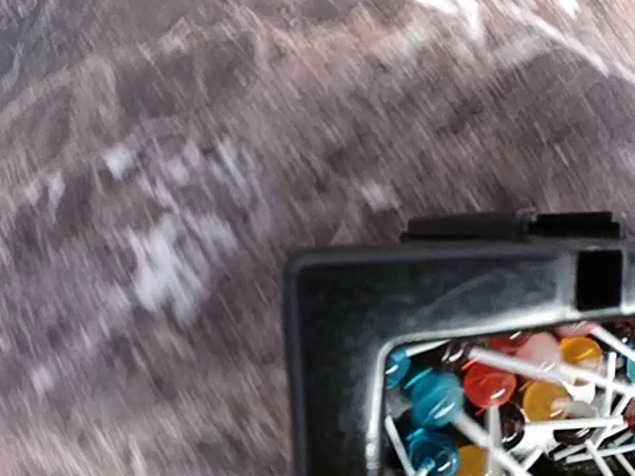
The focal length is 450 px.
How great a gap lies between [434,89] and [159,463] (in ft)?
0.47

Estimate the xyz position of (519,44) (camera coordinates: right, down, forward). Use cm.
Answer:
(6.4, -6.3, 12.7)

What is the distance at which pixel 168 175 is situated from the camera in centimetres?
12.4

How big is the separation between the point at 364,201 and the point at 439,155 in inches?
1.03

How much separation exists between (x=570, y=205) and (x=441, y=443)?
0.273 ft

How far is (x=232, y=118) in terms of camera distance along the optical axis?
124 millimetres

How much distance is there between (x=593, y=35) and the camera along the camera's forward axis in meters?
0.13

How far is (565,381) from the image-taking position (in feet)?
0.38

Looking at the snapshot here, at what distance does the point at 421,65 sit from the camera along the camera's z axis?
0.414 ft

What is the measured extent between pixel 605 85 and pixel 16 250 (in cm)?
20.1

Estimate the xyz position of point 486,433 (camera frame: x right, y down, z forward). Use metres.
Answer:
(0.047, 0.054, 0.112)

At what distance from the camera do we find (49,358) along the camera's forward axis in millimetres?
123

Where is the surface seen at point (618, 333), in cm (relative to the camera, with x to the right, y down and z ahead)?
(9.1, 2.8, 11.4)

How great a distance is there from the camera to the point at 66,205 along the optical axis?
0.12m

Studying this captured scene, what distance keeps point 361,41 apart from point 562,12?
7.4cm

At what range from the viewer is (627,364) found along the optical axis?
0.378 feet

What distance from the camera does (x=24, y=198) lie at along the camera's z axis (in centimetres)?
12.2
